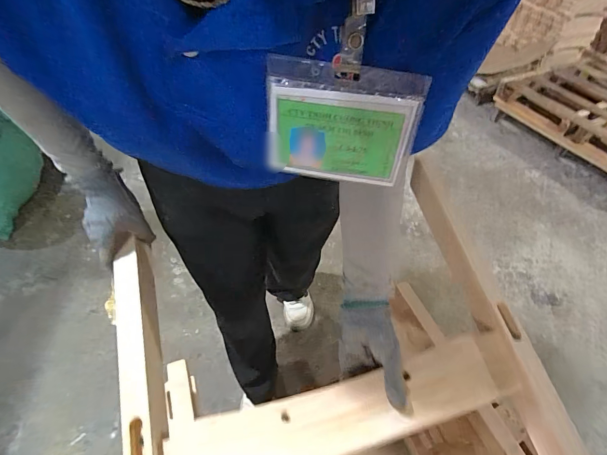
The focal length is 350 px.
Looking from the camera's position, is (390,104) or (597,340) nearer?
(390,104)

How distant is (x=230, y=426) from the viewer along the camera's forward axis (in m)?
0.435

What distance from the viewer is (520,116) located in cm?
196.1

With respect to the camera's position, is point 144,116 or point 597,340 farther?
point 597,340

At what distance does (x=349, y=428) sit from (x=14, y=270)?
1311 millimetres

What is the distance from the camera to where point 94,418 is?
0.950 m

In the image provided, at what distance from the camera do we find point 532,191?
1.617m

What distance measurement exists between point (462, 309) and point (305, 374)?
21.60 inches

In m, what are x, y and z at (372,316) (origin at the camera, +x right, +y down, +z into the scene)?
(0.089, 0.113, 0.435)

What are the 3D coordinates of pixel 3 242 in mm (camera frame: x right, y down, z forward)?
(-1049, 53, 1310)

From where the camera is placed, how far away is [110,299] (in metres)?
1.180

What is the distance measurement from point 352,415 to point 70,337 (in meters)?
1.018

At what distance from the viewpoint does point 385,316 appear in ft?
1.439

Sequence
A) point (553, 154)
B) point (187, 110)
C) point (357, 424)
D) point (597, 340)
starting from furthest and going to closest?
point (553, 154) → point (597, 340) → point (357, 424) → point (187, 110)

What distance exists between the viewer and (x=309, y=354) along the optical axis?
1124 millimetres

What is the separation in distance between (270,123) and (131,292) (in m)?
0.351

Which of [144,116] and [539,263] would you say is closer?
[144,116]

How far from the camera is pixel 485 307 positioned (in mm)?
479

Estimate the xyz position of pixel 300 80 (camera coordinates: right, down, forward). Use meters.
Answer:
(-0.001, -0.091, 0.217)

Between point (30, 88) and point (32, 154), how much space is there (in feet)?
4.186

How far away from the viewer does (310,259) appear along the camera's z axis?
888 mm

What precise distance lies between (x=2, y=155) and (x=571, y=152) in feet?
8.153

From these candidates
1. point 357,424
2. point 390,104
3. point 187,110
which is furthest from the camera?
point 357,424
